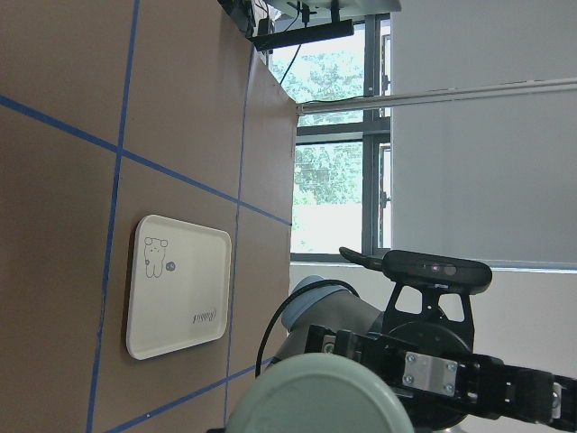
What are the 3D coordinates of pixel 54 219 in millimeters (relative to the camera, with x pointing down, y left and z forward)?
(2, 281, 501)

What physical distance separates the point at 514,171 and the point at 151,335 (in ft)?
6.852

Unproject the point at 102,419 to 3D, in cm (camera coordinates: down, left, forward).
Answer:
(27.6, 25.6, 57.4)

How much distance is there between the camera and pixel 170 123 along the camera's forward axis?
2.375ft

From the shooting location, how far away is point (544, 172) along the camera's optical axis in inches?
83.32

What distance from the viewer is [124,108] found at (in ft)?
2.016

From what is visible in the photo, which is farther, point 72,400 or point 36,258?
point 72,400

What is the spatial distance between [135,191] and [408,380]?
0.508 metres

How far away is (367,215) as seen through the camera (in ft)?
8.549

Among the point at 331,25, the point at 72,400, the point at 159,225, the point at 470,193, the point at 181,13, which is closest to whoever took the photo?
the point at 72,400

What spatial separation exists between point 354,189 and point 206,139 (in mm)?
1928

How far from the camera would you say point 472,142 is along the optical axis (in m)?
2.260

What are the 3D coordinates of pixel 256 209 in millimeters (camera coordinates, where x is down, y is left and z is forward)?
(-22, 82, 1078)

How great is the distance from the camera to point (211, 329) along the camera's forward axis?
85.4 centimetres

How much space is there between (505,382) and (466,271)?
0.327 feet

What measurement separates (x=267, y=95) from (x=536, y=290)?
5.407 feet

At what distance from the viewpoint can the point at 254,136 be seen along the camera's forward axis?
1.063 meters

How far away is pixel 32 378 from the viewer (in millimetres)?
473

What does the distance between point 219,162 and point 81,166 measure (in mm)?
374

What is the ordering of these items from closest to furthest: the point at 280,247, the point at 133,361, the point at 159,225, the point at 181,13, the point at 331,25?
the point at 133,361 → the point at 159,225 → the point at 181,13 → the point at 331,25 → the point at 280,247

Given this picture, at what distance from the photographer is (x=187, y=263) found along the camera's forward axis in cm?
76.8

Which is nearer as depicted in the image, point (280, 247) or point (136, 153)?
point (136, 153)

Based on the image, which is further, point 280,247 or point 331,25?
point 280,247
